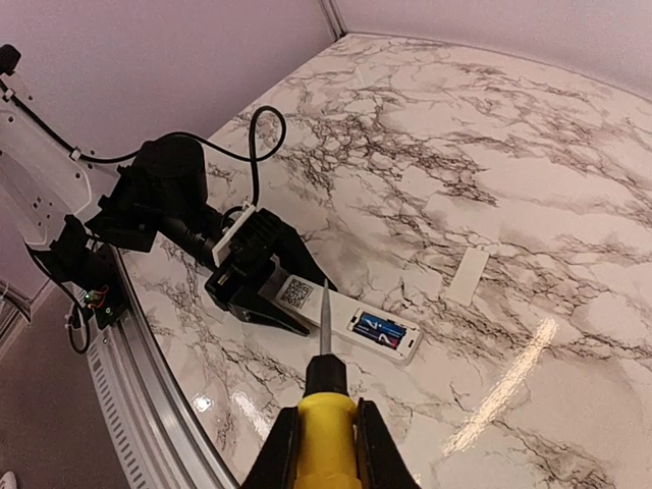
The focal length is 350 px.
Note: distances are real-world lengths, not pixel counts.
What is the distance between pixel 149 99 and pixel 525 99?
69.0 centimetres

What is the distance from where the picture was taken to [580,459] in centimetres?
18.2

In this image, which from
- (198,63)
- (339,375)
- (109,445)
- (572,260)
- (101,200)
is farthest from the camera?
(198,63)

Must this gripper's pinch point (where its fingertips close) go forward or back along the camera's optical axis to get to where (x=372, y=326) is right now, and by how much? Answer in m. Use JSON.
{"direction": "forward", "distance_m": 0.209}

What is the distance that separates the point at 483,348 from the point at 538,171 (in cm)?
21.9

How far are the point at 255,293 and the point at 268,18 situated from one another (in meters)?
0.70

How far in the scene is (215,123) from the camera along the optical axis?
2.485 feet

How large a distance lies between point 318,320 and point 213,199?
1.006 feet

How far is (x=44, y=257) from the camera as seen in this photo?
1.299ft

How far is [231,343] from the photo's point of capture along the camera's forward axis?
0.37m

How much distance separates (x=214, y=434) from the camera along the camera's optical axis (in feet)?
1.01

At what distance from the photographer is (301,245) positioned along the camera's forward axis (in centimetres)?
34.2

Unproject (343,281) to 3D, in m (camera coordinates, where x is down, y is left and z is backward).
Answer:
(0.041, -0.027, -0.362)

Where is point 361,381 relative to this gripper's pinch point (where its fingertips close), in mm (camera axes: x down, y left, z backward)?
(73, -36, -201)

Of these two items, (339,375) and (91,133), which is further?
(91,133)

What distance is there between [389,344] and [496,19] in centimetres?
58.2

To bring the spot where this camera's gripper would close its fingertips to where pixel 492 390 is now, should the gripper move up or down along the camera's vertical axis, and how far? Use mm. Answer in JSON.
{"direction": "down", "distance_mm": 70}

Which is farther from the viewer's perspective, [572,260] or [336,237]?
[336,237]

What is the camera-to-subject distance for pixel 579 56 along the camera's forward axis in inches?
15.96

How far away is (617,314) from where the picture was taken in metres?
0.23

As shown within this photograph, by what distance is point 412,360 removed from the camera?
0.947 ft

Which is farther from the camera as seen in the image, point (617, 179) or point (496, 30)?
point (496, 30)

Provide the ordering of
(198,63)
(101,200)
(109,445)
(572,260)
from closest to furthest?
1. (572,260)
2. (101,200)
3. (109,445)
4. (198,63)

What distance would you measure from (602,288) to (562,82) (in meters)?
0.35

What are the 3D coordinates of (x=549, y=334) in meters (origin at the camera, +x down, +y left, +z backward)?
(0.079, -0.199, -0.250)

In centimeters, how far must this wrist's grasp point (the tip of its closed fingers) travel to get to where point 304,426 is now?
1.2

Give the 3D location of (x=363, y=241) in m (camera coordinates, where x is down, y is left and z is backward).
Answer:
(0.000, -0.049, -0.383)
